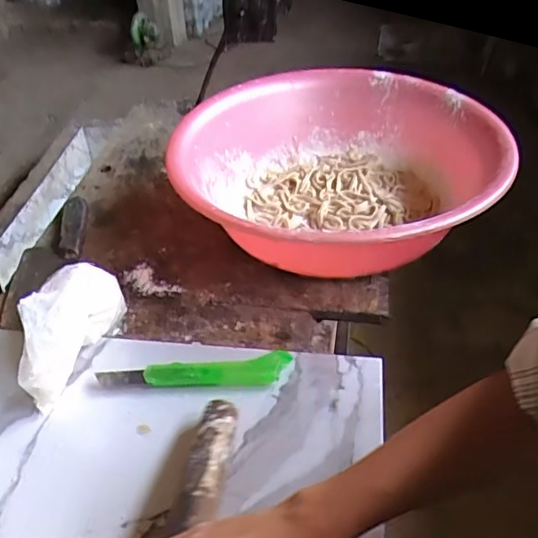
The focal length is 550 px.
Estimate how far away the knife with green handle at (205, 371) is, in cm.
54.4
